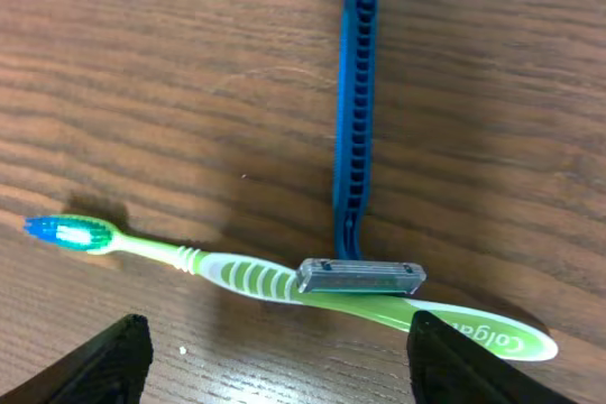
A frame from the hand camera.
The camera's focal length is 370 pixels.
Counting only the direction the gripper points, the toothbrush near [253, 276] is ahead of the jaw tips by 30 mm.
